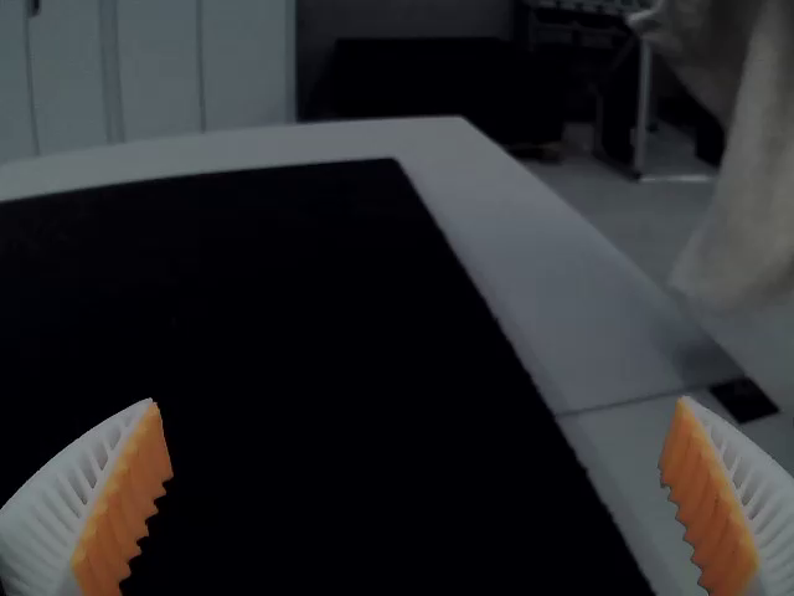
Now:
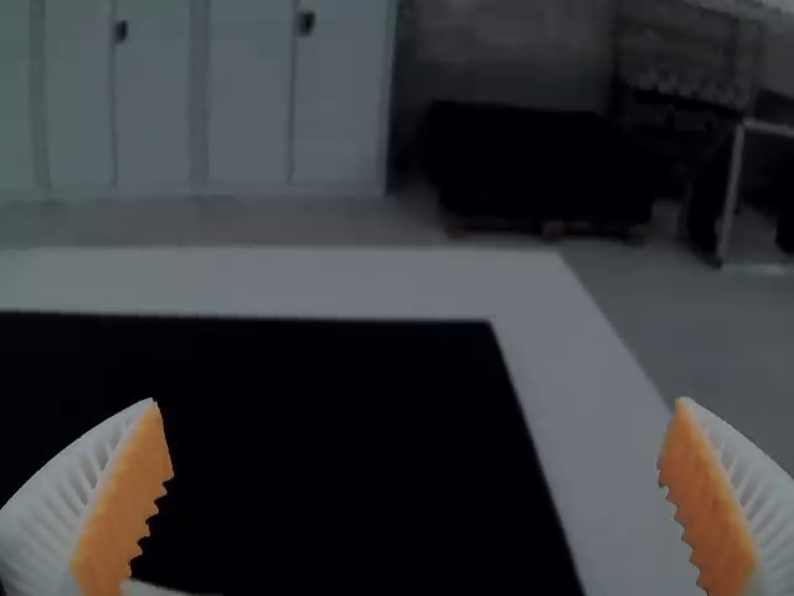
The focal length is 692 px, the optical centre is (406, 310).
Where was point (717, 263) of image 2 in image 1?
[636, 175]
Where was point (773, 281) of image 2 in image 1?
[695, 186]
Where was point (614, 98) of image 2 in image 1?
[519, 25]
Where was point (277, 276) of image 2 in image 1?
[189, 142]
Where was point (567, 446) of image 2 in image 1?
[483, 230]
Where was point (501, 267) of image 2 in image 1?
[406, 121]
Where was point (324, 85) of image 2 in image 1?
[231, 31]
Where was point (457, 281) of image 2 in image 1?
[363, 131]
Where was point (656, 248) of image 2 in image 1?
[571, 162]
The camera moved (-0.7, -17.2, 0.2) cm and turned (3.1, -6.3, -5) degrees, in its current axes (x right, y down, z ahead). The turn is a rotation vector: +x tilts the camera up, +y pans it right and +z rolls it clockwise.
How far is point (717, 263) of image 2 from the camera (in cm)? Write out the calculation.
In image 1: (636, 175)
Lens distortion: too large to triangulate
Estimated depth: about 311.2 cm
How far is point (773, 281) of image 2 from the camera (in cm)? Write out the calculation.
In image 1: (695, 186)
Lens distortion: too large to triangulate
Estimated depth: about 302.4 cm
